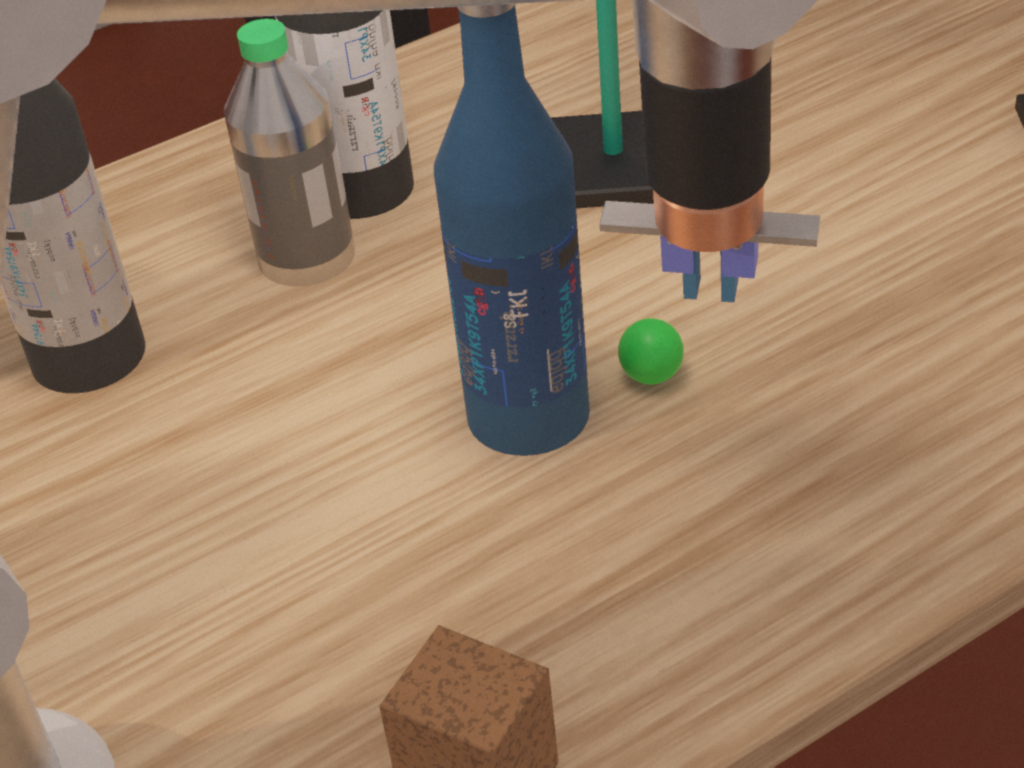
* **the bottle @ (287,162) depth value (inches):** 42.7
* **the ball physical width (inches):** 1.6
